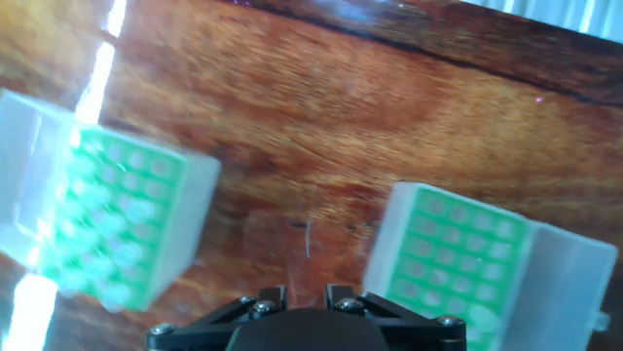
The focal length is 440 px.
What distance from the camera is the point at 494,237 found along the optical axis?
0.329 m

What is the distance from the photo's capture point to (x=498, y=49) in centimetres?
45.8

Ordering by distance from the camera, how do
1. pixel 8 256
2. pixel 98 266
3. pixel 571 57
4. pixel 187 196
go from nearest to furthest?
1. pixel 98 266
2. pixel 187 196
3. pixel 571 57
4. pixel 8 256

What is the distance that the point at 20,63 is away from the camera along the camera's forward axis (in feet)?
1.571

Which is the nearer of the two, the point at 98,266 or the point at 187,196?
the point at 98,266

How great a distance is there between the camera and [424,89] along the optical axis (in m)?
0.462

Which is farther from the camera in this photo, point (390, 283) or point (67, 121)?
point (67, 121)

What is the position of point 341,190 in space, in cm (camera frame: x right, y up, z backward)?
(2.9, -2.0, -46.8)

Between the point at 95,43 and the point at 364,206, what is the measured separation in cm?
33.7

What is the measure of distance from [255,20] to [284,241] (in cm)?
23.6

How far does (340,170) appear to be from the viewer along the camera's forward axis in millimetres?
467

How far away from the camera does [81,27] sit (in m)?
0.475

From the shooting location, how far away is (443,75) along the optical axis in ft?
1.512

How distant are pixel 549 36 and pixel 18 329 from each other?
2.132 feet

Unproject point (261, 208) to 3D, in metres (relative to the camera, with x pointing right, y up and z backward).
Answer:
(-0.057, -0.039, -0.472)

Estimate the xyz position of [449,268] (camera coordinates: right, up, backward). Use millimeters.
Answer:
(102, -73, -333)

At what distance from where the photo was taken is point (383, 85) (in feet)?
1.521

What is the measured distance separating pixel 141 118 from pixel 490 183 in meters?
0.376

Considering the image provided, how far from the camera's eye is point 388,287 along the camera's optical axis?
1.110ft

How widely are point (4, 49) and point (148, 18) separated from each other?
0.537 ft

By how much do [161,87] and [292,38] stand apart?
0.492 feet

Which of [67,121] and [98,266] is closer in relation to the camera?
[98,266]

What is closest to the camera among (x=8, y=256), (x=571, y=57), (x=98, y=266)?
(x=98, y=266)
